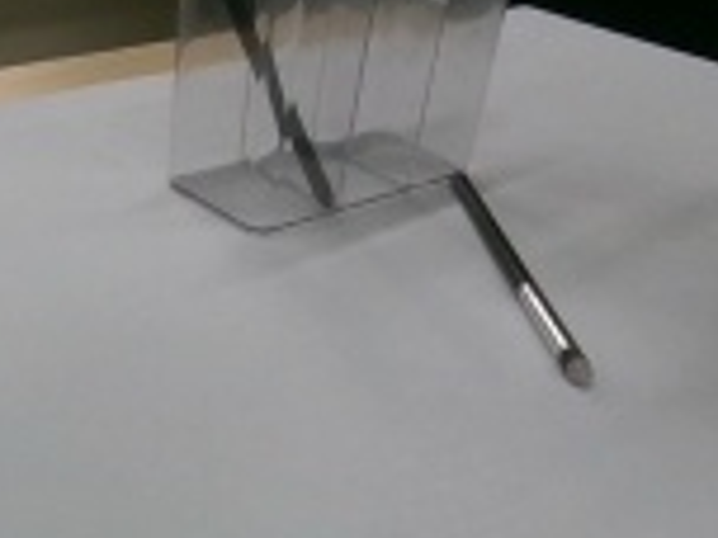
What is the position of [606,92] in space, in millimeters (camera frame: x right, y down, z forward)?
(130, -95, 605)

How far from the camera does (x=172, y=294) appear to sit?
13.27 inches

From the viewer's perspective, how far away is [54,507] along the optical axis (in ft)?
0.779

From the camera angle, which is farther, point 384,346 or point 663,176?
point 663,176

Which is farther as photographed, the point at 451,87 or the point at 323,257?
the point at 451,87

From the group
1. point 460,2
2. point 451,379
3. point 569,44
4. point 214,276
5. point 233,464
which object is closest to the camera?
point 233,464

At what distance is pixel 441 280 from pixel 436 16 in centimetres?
10.2

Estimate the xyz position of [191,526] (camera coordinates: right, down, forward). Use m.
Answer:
(-0.040, 0.062, 0.241)

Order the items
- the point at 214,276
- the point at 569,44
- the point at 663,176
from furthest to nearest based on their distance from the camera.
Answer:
the point at 569,44, the point at 663,176, the point at 214,276

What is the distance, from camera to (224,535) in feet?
0.789

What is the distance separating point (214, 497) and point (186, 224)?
15.6 centimetres

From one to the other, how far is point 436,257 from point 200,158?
0.317 feet

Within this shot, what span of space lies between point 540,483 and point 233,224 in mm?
164

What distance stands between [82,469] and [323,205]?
17.8cm

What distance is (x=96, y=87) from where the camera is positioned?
0.507 metres

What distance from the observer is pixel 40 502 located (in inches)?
9.35

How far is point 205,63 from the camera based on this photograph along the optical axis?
0.381m

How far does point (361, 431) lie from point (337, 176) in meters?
0.140

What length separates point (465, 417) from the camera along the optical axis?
0.303 metres

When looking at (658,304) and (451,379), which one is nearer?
(451,379)

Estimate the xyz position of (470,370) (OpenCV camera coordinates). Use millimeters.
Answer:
(32, 32, 326)

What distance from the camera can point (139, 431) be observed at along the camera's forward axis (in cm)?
27.0

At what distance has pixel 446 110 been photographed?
1.423 ft
